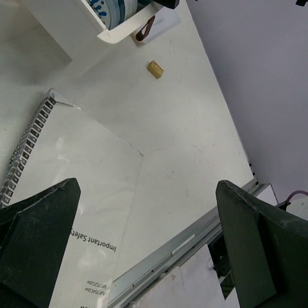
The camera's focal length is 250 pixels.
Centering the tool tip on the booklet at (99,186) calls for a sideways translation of 7.4cm left.
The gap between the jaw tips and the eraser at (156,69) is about 42.4cm.
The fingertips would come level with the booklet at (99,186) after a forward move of 11.0cm.
